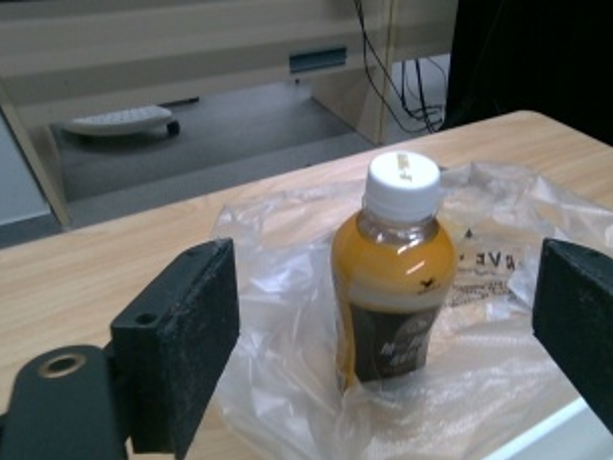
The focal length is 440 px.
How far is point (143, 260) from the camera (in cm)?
37.4
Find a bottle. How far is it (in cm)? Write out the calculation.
Pixel: (394, 262)
Endpoints: (332, 272), (455, 267)
Apparent span = √((455 - 332)² + (272 - 267)²) = 123 px
Actual span ≈ 5.4 cm
Depth = focal length · actual span / apparent span = 440 · 5.4 / 123 = 19.3 cm
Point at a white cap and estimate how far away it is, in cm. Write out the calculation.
Pixel: (402, 179)
Endpoints: (366, 186), (439, 186)
Apparent span = 439 - 366 = 73 px
Actual span ≈ 2.9 cm
Depth = focal length · actual span / apparent span = 440 · 2.9 / 73 = 17.5 cm
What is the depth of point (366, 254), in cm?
18.5
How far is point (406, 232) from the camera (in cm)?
18.0
